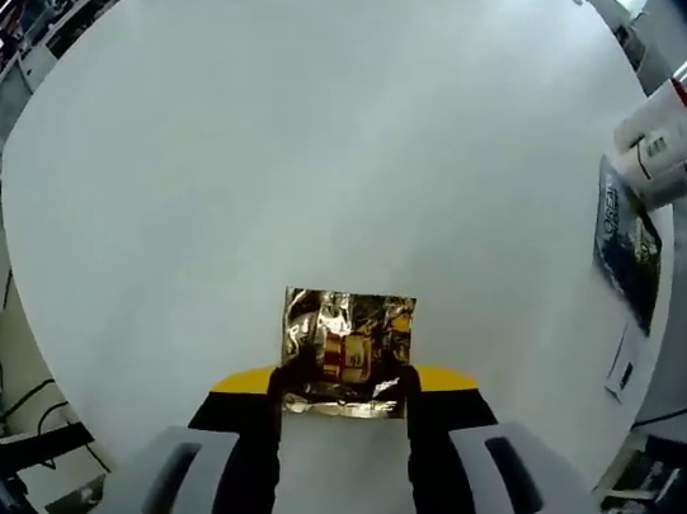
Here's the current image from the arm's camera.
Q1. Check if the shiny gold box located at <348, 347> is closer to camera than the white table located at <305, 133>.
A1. Yes.

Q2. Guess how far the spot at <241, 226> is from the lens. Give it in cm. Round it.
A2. Around 14 cm.

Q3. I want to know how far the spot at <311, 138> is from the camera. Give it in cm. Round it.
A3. Around 14 cm.

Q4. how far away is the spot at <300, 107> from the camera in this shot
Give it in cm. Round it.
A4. Around 15 cm.

